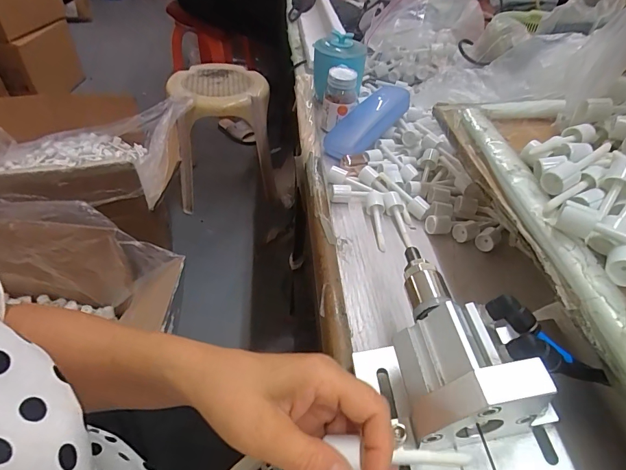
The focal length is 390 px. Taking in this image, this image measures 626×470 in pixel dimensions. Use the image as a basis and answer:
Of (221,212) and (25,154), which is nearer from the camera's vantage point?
(25,154)

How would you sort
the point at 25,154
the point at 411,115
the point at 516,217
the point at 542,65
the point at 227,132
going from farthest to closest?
1. the point at 227,132
2. the point at 25,154
3. the point at 411,115
4. the point at 542,65
5. the point at 516,217

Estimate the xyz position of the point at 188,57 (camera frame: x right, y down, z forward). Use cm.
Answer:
(-76.4, -109.4, 246.9)

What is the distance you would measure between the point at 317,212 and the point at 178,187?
1.20 metres

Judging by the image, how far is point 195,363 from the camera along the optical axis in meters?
0.22

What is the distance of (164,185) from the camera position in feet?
3.45

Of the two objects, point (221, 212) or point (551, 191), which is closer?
point (551, 191)

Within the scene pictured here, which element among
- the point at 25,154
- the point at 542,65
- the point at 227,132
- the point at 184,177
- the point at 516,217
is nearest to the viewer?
the point at 516,217

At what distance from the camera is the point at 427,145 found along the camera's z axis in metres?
0.52

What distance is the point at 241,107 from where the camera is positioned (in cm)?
128.1

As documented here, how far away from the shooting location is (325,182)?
48.4cm

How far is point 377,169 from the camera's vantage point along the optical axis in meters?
0.49

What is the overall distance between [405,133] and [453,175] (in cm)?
9.2

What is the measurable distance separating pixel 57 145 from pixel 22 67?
1076 millimetres

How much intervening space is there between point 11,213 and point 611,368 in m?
0.92

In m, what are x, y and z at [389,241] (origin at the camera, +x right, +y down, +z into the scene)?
(0.082, 0.007, 0.414)

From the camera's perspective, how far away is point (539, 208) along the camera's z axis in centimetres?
28.4

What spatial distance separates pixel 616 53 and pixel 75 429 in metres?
0.48

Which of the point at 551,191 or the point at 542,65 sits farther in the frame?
the point at 542,65

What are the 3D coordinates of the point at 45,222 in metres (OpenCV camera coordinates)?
(-0.489, -0.023, 0.752)

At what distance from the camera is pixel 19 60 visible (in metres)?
1.84

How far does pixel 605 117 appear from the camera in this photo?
349 millimetres

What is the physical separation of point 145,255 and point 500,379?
2.350 ft
